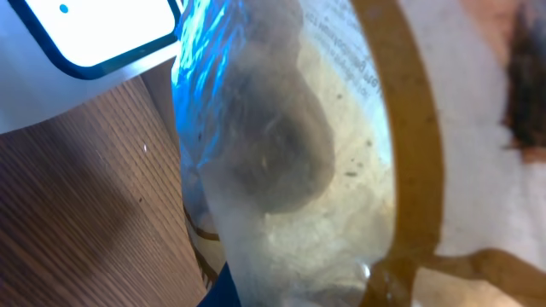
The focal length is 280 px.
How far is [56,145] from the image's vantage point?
0.585ft

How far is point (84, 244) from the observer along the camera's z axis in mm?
187

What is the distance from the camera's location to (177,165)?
0.286 m

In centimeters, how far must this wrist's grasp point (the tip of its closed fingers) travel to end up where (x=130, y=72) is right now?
12.4

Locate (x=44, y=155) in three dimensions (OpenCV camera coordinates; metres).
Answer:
(-0.141, 0.002, 0.171)

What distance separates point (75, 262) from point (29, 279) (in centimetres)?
2.6

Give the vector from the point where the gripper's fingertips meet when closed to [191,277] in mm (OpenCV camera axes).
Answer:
(-81, 94, 188)

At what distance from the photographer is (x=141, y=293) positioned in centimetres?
22.4

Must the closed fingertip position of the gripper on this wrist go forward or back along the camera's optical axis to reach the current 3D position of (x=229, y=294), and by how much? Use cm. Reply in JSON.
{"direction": "back", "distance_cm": 3.5}

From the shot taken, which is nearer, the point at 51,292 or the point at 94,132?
the point at 51,292

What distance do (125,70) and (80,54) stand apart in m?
0.023

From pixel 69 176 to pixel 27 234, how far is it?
41 mm

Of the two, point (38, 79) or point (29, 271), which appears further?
point (29, 271)

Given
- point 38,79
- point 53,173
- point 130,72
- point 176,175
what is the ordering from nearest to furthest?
point 38,79 → point 130,72 → point 53,173 → point 176,175

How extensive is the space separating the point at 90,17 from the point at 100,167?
0.113 metres

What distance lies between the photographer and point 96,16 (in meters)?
0.135

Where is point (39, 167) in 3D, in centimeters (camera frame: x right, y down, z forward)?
(-14.1, 0.9, 16.8)

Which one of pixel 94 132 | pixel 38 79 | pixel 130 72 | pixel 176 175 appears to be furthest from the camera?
pixel 176 175

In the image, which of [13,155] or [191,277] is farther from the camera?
[191,277]

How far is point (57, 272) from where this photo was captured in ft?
0.555

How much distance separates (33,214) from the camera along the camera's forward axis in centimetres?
16.2

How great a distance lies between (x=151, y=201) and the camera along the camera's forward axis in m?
0.247

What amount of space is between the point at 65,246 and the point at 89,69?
0.118 m

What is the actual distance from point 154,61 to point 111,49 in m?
0.026

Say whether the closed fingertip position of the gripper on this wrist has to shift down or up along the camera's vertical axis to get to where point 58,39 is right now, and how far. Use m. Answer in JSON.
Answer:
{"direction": "up", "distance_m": 0.085}

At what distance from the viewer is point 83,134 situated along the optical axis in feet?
0.645

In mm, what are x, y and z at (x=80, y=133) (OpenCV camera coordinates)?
(-135, -13, 195)
